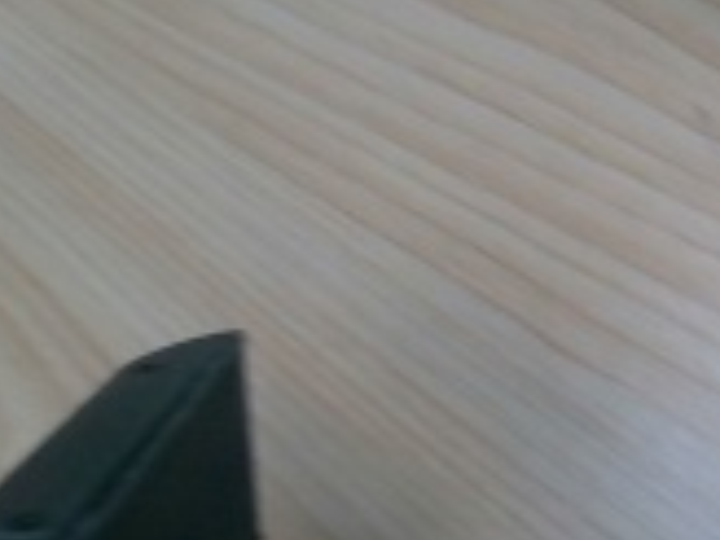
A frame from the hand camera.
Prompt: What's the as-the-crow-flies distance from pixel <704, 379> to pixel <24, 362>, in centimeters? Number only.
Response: 8

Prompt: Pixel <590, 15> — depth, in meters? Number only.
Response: 0.15

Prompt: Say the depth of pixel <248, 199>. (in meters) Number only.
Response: 0.14

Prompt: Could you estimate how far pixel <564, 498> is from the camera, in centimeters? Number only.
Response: 10

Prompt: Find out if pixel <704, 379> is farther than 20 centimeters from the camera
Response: no

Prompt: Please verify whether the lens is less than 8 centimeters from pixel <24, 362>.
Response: no

